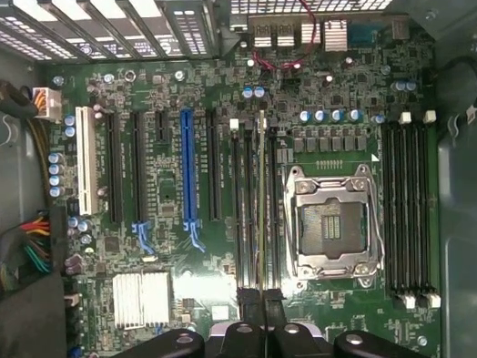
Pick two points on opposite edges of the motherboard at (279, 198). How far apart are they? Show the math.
Actual size ≈ 30.9 cm
Edges: (65, 205), (436, 193)
Apparent size = √((436 − 65)² + (205 − 193)²) = 371 px
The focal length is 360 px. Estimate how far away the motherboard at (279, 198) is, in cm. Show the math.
Distance from the camera = focal length × actual size / apparent size = 360 × 30.9 / 371 = 30.0 cm
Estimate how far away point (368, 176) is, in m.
0.298
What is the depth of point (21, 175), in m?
0.269
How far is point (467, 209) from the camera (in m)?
0.268
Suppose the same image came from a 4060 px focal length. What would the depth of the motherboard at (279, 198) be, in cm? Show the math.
Distance from the camera = focal length × actual size / apparent size = 4060 × 30.9 / 371 = 338.2 cm
